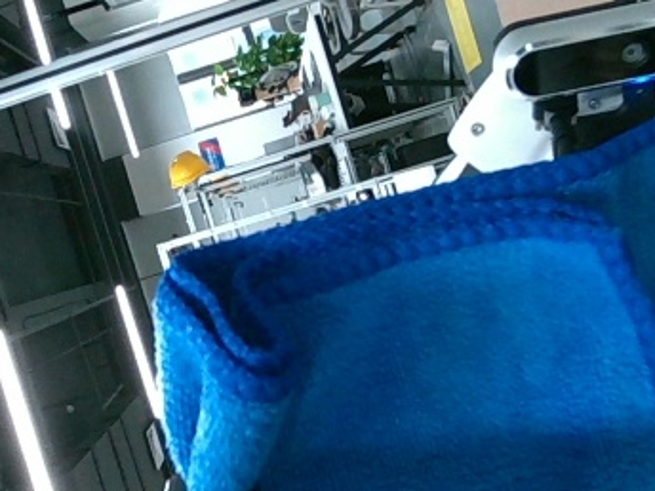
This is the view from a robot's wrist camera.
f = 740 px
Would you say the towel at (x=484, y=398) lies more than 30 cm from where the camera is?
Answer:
no
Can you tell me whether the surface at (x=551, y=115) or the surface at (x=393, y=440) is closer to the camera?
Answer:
the surface at (x=393, y=440)
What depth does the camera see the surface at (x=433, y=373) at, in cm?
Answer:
15.2 cm
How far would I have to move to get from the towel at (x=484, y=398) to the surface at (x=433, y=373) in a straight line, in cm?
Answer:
1.2 cm
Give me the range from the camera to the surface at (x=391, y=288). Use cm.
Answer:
14.9 cm
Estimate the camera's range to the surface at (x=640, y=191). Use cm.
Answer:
16.6 cm
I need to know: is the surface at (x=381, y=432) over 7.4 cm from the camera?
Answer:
yes
